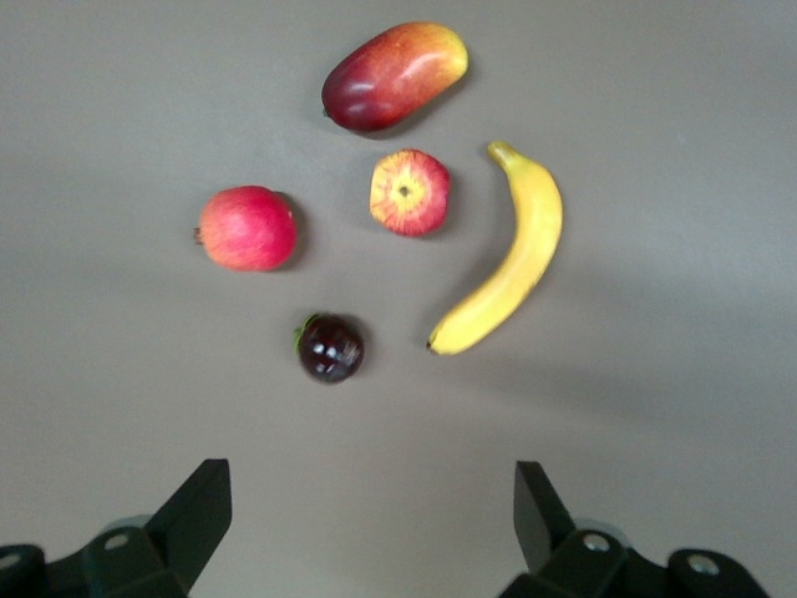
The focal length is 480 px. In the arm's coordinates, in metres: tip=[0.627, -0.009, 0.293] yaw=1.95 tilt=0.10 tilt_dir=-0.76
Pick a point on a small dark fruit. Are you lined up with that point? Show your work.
Small dark fruit: at (330, 348)
Where the gripper would land: (420, 328)
Error right in the image ≈ -0.075 m
Error up in the image ≈ -0.007 m
Image right, in the arm's axes = (cos(yaw), sin(yaw)) = (cos(1.95), sin(1.95)) = (-0.370, 0.929)
Image up, in the arm's axes = (-sin(yaw), cos(yaw)) = (-0.929, -0.370)
Move = error right × image right + error up × image up = -0.075 × (-0.370, 0.929) + (-0.007) × (-0.929, -0.370) = (0.034, -0.067) m
Goal = tip + move = (0.627, -0.009) + (0.034, -0.067) = (0.661, -0.076) m
Length of the move = √(0.034² + (-0.067)²) = 0.075 m
Lined up (within 0.02 m)? 0.075 ≥ 0.02, so no
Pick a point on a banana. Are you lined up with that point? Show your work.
Banana: at (499, 295)
Where the gripper would land: (420, 328)
Error right in the image ≈ 0.070 m
Error up in the image ≈ 0.036 m
Image right, in the arm's axes = (cos(yaw), sin(yaw)) = (cos(1.95), sin(1.95)) = (-0.370, 0.929)
Image up, in the arm's axes = (-sin(yaw), cos(yaw)) = (-0.929, -0.370)
Move = error right × image right + error up × image up = 0.070 × (-0.370, 0.929) + 0.036 × (-0.929, -0.370) = (-0.059, 0.052) m
Goal = tip + move = (0.627, -0.009) + (-0.059, 0.052) = (0.568, 0.043) m
Length of the move = √((-0.059)² + 0.052²) = 0.079 m
Lined up (within 0.02 m)? 0.079 ≥ 0.02, so no
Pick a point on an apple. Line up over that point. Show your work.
Apple: at (411, 183)
Where the gripper would land: (420, 328)
Error right in the image ≈ -0.001 m
Error up in the image ≈ 0.127 m
Image right, in the arm's axes = (cos(yaw), sin(yaw)) = (cos(1.95), sin(1.95)) = (-0.370, 0.929)
Image up, in the arm's axes = (-sin(yaw), cos(yaw)) = (-0.929, -0.370)
Move = error right × image right + error up × image up = -0.001 × (-0.370, 0.929) + 0.127 × (-0.929, -0.370) = (-0.118, -0.048) m
Goal = tip + move = (0.627, -0.009) + (-0.118, -0.048) = (0.509, -0.057) m
Length of the move = √((-0.118)² + (-0.048)²) = 0.127 m
Lined up already (within 0.02 m)? 0.127 ≥ 0.02, so no
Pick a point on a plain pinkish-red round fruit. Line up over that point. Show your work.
Plain pinkish-red round fruit: at (247, 227)
Where the gripper would land: (420, 328)
Error right in the image ≈ -0.135 m
Error up in the image ≈ 0.097 m
Image right, in the arm's axes = (cos(yaw), sin(yaw)) = (cos(1.95), sin(1.95)) = (-0.370, 0.929)
Image up, in the arm's axes = (-sin(yaw), cos(yaw)) = (-0.929, -0.370)
Move = error right × image right + error up × image up = -0.135 × (-0.370, 0.929) + 0.097 × (-0.929, -0.370) = (-0.040, -0.161) m
Goal = tip + move = (0.627, -0.009) + (-0.040, -0.161) = (0.587, -0.170) m
Length of the move = √((-0.040)² + (-0.161)²) = 0.166 m
Lined up already (within 0.02 m)? 0.166 ≥ 0.02, so no
